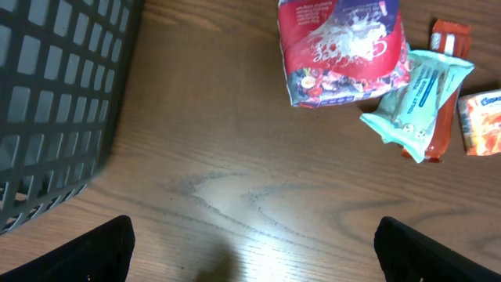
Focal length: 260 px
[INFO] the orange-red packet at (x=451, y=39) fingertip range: 35.5 cm
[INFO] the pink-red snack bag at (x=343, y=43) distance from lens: 26.7 cm
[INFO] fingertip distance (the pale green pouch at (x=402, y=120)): 26.1 cm
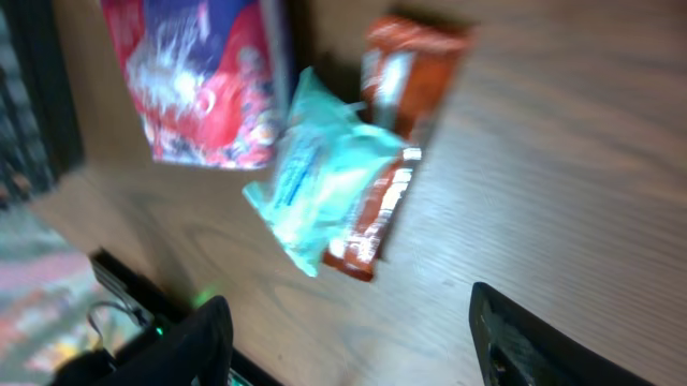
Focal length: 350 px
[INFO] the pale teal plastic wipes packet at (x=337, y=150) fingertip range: 11.4 cm
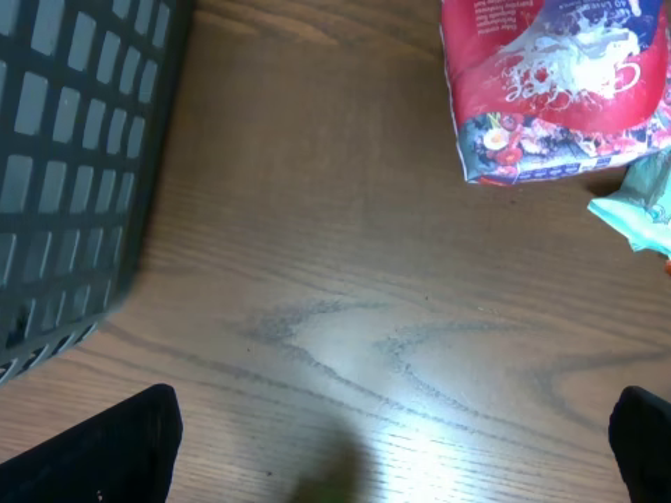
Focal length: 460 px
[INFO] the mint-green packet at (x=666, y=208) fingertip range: 25.8 cm
